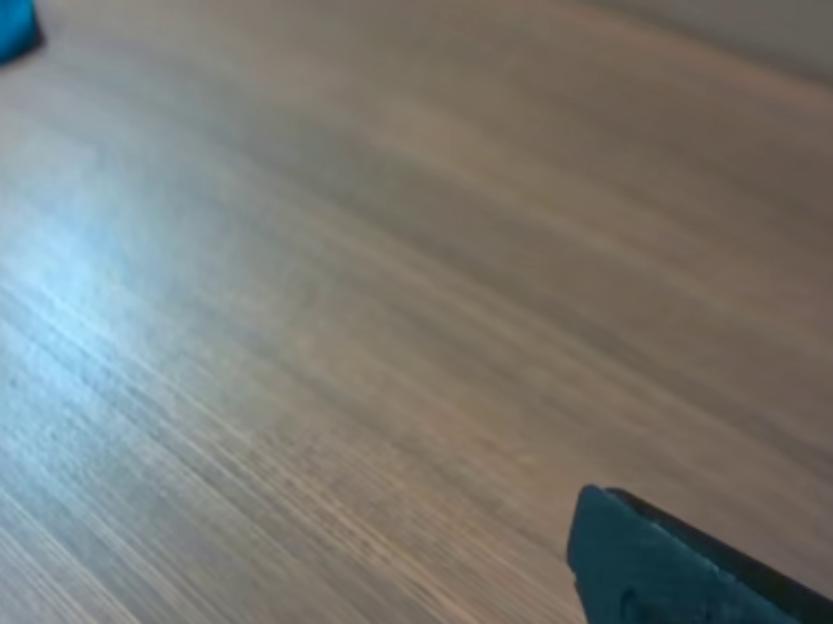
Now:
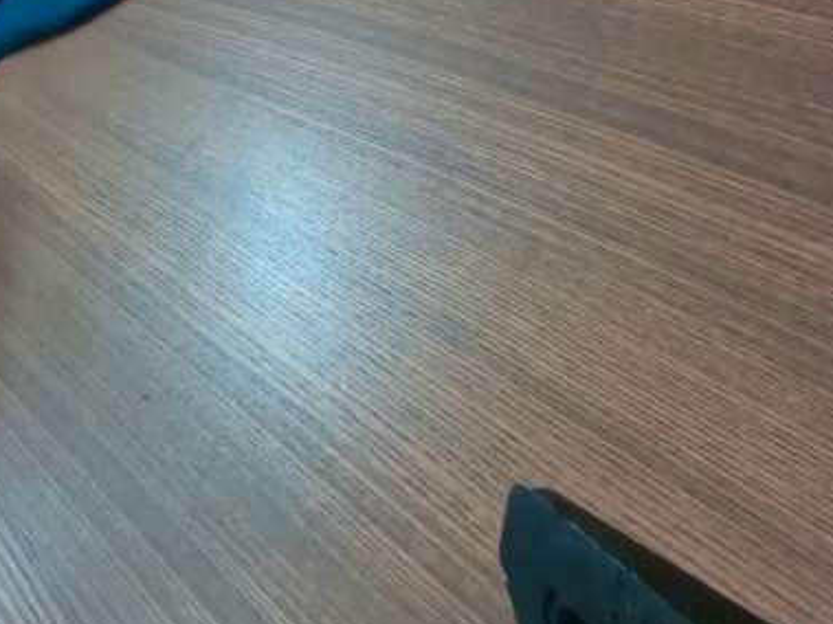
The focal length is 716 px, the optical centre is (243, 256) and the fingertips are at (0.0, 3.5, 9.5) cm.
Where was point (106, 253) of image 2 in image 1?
out of view
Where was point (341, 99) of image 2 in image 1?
[189, 176]
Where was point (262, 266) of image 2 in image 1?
[118, 290]
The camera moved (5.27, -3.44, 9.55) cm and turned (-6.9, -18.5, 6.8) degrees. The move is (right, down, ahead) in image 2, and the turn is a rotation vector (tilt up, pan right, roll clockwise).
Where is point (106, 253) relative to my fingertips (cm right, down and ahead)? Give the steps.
Match in image 1: out of view, so can't triangulate
Depth by eye ≈ 35.0 cm
Right of the camera = (x - centre x) · depth / focal length = (106 - 243) · 35.0 / 716 = -6.7 cm
Down from the camera = (y - centre y) · depth / focal length = (253 - 256) · 35.0 / 716 = -0.1 cm
Offset = (right, down, depth) - fingertips = (-6.7, -0.1, 35.0) - (0.0, 3.5, 9.5) = (-6.7, -3.6, 25.5) cm
Would closing now pinch that exact spot? no
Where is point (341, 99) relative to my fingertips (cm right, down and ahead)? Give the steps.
Match in image 1: (189, 176)
Lens distortion: small
Without the rotation = (189, 176) rotated by (6.9, 18.5, -6.8) degrees = (410, 76)
Parallax in x = 410 - 341 = 69 px
Pixels from centre = 410 - 243 = 167 px
Depth = (focal length · move right - pixels from centre · move ahead) / parallax = (716 · 5.27 - 167 · 9.55) / 69 = (3773.32 - 1594.85) / 69 = 2178.47 / 69 = 31.6 cm
Right of the camera = (x - centre x) · depth / focal length = (341 - 243) · 31.6 / 716 = 4.3 cm
Down from the camera = (y - centre y) · depth / focal length = (99 - 256) · 31.6 / 716 = -6.9 cm
Offset = (right, down, depth) - fingertips = (4.3, -6.9, 31.6) - (0.0, 3.5, 9.5) = (4.3, -10.4, 22.1) cm
Would closing now pinch that exact spot? no
